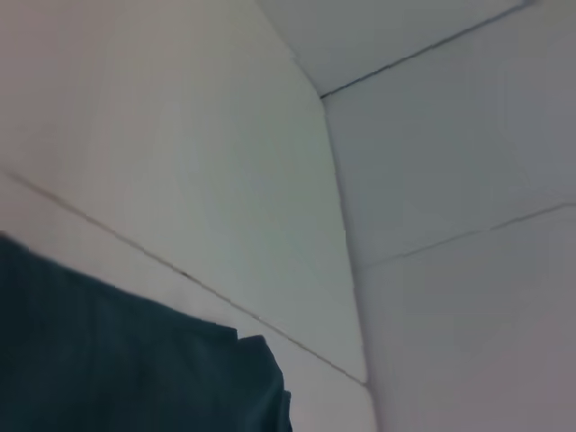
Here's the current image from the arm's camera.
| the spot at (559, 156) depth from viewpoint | 31.2 in |
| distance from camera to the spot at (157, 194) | 17.9 in |
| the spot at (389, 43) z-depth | 38.6 in |
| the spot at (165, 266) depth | 17.0 in |
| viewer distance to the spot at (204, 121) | 22.9 in |
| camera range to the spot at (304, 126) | 35.9 in |
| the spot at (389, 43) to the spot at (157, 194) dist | 26.3 in |
